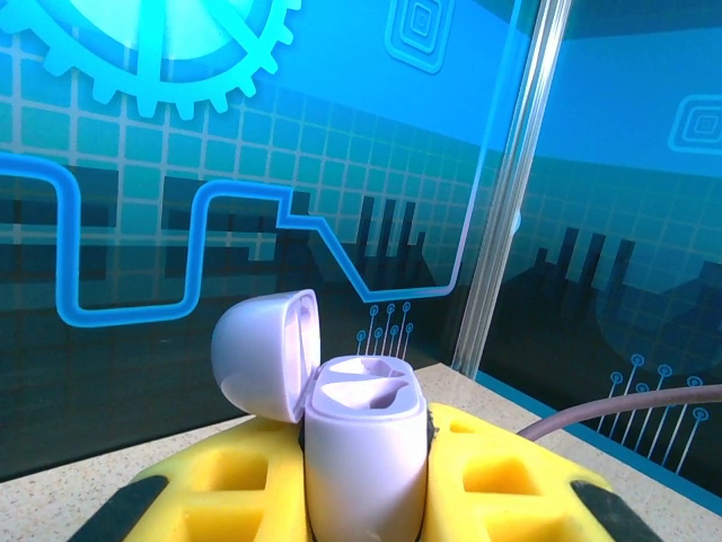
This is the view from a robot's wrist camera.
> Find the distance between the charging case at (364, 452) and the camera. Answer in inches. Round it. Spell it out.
three inches
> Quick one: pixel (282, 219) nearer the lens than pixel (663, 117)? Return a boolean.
true
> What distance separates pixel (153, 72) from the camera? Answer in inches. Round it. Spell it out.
sixteen inches
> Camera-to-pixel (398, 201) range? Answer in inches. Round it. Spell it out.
twenty-six inches
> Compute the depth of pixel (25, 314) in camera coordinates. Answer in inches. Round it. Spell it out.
fifteen inches
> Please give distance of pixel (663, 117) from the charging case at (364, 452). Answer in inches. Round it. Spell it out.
twenty-nine inches
